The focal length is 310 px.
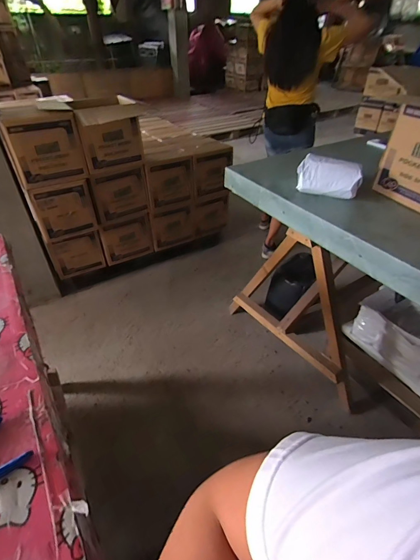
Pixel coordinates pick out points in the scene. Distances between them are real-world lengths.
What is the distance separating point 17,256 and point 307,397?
1.62 metres

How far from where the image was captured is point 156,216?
1.89 metres

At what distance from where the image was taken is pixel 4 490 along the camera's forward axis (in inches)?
15.16

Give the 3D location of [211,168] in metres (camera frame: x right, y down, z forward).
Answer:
(0.006, -0.698, 1.931)

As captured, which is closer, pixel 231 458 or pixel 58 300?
pixel 231 458

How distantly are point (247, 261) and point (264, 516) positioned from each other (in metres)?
1.80

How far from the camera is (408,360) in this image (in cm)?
126.4

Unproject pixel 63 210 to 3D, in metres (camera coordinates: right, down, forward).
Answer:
(-0.733, -0.346, 1.526)

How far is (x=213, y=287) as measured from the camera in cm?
191.8

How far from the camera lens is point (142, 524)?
1136 mm

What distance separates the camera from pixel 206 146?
1.80 metres

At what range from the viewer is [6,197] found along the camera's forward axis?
1.44 meters

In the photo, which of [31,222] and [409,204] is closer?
[409,204]

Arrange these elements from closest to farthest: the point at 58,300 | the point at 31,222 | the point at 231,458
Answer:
the point at 231,458 → the point at 31,222 → the point at 58,300

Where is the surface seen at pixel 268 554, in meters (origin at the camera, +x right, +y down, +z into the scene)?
(0.041, 0.193, 0.216)

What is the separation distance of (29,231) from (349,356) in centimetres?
166.7

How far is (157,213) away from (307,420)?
4.480 ft

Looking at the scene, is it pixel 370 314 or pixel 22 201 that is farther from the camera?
pixel 22 201

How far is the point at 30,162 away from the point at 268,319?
1296 millimetres

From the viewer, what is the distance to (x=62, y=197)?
1497mm

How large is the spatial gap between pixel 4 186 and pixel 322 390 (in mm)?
1732

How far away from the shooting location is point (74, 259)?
70.73 inches

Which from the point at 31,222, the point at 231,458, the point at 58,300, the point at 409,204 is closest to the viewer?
the point at 409,204
